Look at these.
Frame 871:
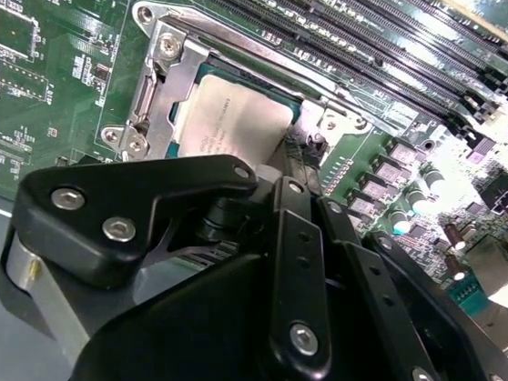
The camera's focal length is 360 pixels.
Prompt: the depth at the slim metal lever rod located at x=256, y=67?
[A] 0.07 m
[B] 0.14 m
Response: B

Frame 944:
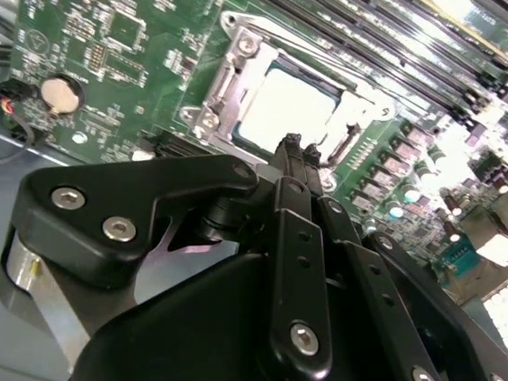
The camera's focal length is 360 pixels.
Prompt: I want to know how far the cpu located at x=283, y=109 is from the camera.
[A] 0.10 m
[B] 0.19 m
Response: B

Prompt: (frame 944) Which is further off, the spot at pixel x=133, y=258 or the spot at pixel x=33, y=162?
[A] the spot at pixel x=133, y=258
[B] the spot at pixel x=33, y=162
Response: B

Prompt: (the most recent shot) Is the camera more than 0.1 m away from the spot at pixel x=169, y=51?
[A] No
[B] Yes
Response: B

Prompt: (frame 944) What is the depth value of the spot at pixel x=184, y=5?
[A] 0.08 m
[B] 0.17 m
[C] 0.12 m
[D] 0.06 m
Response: B

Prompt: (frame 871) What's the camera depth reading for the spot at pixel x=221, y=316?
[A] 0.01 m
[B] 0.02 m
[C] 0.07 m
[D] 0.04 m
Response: C

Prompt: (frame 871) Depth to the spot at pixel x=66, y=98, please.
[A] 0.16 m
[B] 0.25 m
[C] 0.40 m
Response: A

